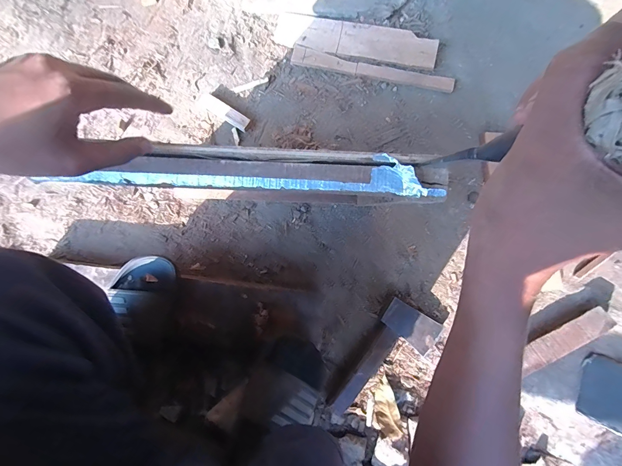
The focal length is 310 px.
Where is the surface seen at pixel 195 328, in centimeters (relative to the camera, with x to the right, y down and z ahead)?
(-21.0, 17.4, 56.7)

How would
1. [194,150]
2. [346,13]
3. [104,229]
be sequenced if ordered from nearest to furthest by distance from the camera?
[194,150], [104,229], [346,13]

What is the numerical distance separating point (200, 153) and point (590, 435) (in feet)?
2.528

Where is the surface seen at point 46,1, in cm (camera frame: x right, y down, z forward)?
(-65.2, -57.2, 77.1)

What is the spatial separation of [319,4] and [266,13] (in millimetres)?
128

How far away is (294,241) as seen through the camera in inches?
25.51

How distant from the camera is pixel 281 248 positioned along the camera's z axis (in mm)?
645

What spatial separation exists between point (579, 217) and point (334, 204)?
53.0 cm

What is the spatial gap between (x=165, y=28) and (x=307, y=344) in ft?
2.621

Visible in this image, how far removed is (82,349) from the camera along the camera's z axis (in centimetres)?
26.9

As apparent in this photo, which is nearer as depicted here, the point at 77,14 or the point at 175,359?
the point at 175,359

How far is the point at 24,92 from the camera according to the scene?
0.200m

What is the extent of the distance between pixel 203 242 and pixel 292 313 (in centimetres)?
25.0

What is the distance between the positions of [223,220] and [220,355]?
26.2 cm

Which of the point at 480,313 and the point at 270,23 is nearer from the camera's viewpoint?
the point at 480,313

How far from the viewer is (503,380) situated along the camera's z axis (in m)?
0.176

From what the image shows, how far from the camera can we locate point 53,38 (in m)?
0.763

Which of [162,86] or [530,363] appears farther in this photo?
[162,86]

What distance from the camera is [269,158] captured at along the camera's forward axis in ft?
0.969

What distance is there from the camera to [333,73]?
27.74 inches

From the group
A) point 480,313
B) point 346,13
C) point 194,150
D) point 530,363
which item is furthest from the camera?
point 346,13

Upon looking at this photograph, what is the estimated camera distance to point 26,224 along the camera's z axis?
26.03 inches

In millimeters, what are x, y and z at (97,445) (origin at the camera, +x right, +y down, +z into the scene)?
(-191, 191, 281)
